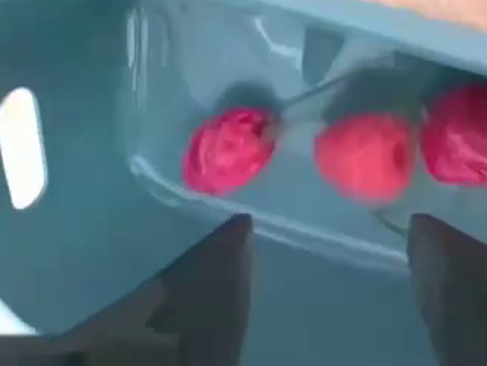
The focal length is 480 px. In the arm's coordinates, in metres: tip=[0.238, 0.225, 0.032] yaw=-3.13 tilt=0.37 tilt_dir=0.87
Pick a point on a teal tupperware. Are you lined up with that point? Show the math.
Teal tupperware: at (313, 131)
Going straight down, the gripper lands at: (355, 158)
Offset right in the image ≈ -0.014 m
Offset up in the image ≈ -0.003 m
Image right, in the arm's axes = (cos(yaw), sin(yaw)) = (cos(-3.13), sin(-3.13)) = (-1.000, -0.012)
Image up, in the arm's axes = (-sin(yaw), cos(yaw)) = (0.012, -1.000)
Move = offset right × image right + offset up × image up = -0.014 × (-1.000, -0.012) + (-0.003) × (0.012, -1.000) = (0.014, 0.003) m
Target = tip + move = (0.238, 0.225) + (0.014, 0.003) = (0.252, 0.228) m
Length of the move = √(0.014² + 0.003²) = 0.014 m
Lined up (within 0.02 m)? 0.014 < 0.02, so yes
